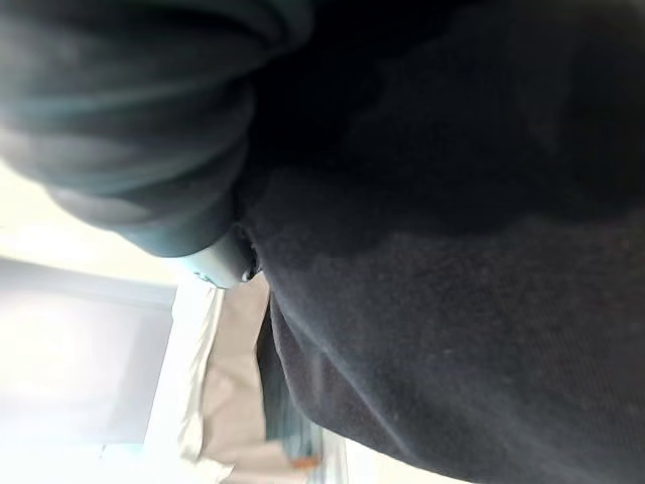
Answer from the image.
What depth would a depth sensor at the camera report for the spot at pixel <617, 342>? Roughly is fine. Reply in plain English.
Roughly 8 cm.

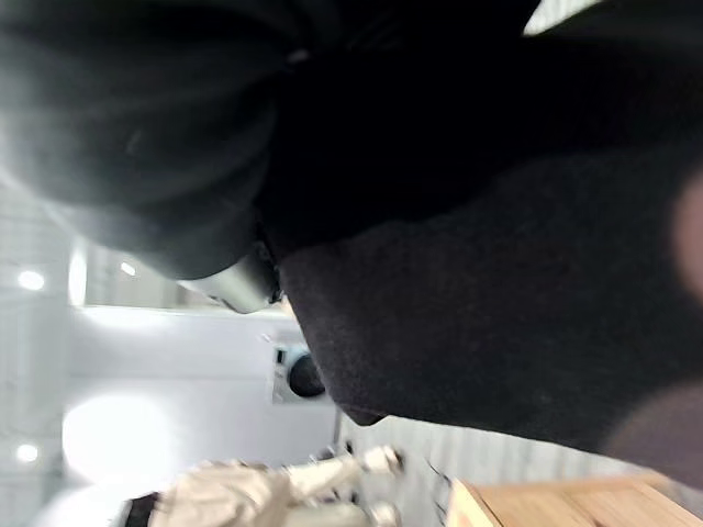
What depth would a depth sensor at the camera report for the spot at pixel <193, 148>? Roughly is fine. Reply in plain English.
Roughly 7 cm.

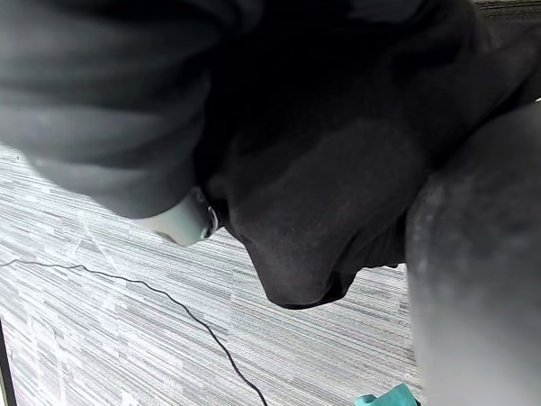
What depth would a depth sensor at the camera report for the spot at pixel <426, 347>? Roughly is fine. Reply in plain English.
Roughly 12 cm.

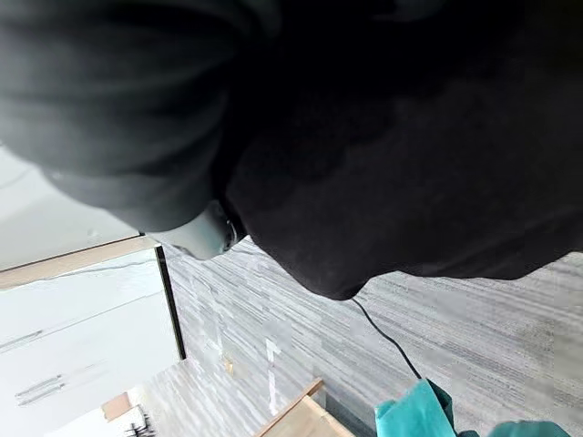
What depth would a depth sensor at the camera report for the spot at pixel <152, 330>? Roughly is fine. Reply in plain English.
Roughly 238 cm.

